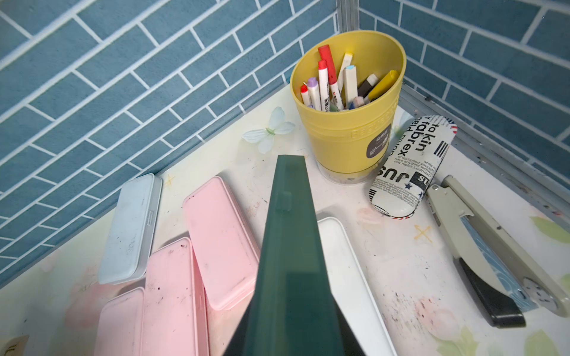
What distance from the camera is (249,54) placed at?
0.409 metres

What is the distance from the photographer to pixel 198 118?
465 millimetres

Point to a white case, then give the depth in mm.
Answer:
(348, 277), 242 mm

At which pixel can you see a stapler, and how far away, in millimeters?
(487,246), 223 millimeters

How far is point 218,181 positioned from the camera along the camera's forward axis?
37.4cm

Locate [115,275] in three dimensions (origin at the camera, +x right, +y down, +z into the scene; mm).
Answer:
(-307, 153, 356)

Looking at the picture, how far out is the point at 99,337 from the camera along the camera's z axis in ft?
1.036

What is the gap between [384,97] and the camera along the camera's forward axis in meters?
0.185

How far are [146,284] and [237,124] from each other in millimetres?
340

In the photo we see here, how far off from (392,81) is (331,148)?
8.9 centimetres

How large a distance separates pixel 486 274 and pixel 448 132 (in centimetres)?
16.9

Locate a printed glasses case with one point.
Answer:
(410, 167)

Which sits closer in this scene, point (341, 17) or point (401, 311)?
point (401, 311)

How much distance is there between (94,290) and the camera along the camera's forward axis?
398 millimetres

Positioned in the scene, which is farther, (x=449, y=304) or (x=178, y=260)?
(x=178, y=260)

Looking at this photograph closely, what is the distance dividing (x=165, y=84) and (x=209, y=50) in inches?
4.17

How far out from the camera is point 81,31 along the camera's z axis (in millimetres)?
297

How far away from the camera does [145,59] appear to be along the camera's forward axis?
34.9cm

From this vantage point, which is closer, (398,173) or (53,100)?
(398,173)

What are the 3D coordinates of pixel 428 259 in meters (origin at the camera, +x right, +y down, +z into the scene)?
(0.178, 0.089, 0.251)

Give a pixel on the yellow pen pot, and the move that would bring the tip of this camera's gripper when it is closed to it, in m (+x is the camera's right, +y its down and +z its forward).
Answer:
(348, 136), offset (0.066, -0.099, 0.121)
